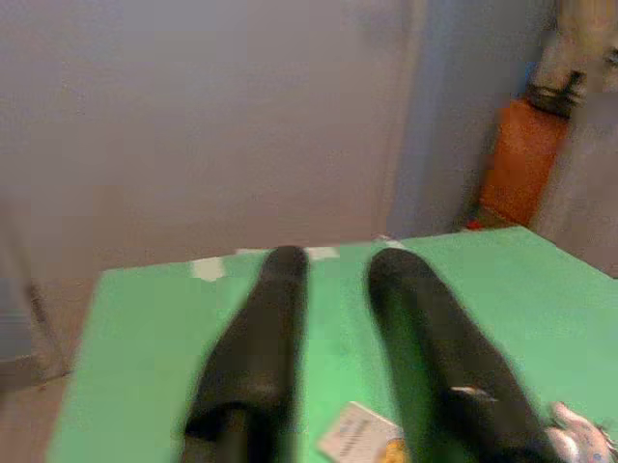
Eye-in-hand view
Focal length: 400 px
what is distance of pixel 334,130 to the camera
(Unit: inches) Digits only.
37
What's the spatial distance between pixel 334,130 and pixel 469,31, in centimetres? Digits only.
42
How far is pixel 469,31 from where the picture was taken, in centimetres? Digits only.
97
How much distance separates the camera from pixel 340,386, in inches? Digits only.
13
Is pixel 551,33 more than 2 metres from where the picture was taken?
no
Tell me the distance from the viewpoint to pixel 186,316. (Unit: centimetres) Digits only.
40
